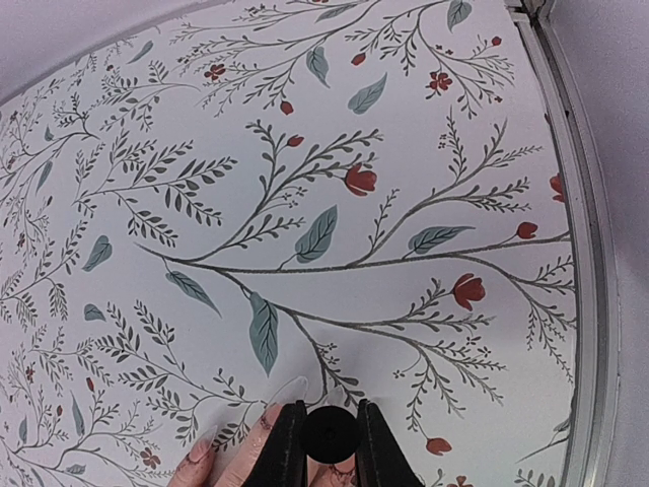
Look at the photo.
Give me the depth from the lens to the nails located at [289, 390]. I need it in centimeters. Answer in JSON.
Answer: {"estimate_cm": 15.4}
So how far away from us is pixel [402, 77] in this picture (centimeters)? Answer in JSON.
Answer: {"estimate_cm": 17.6}
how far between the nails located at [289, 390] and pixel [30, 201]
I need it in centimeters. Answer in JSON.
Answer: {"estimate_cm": 27.4}
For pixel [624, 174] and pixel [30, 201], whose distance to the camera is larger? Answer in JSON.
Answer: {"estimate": "pixel [30, 201]"}
